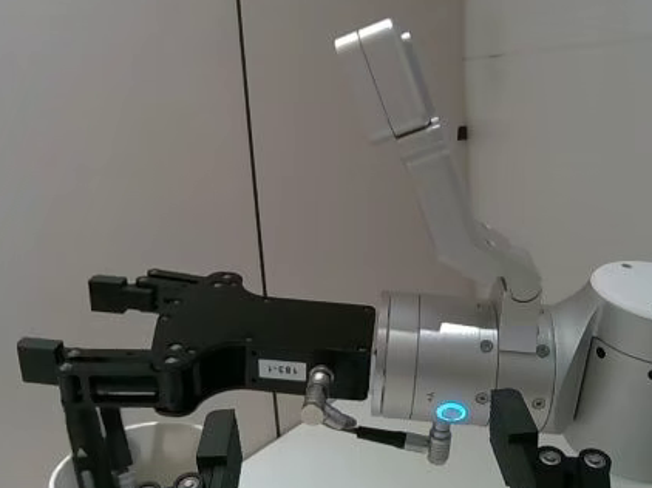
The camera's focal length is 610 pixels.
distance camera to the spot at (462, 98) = 79 cm
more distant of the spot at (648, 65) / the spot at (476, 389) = The spot at (648, 65)
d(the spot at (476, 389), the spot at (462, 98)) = 61 cm
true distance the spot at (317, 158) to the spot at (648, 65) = 38 cm
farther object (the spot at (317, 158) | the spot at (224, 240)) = The spot at (317, 158)
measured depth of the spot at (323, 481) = 51 cm
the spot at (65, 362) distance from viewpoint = 26 cm
